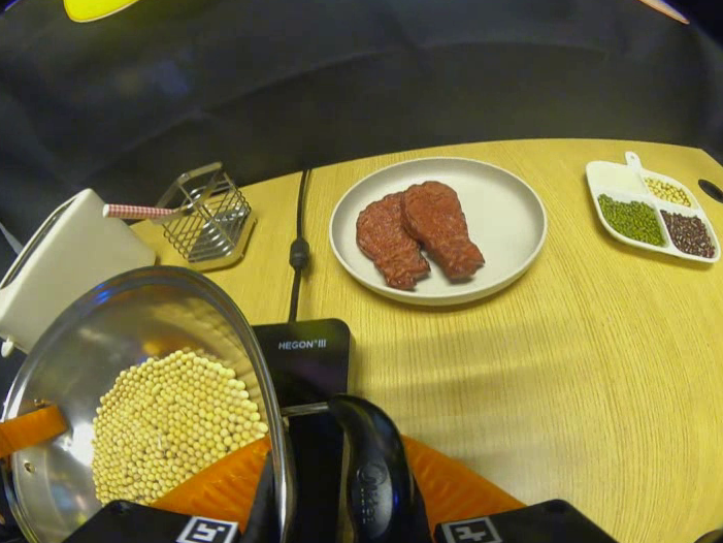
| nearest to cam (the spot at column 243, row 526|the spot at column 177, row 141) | the spot at column 243, row 526 |
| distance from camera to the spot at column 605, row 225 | 25.5 centimetres |
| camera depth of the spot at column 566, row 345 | 21.3 centimetres |
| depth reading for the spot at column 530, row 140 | 41.3 centimetres |
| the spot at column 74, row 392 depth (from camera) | 17.8 centimetres |
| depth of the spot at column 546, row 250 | 27.8 centimetres |
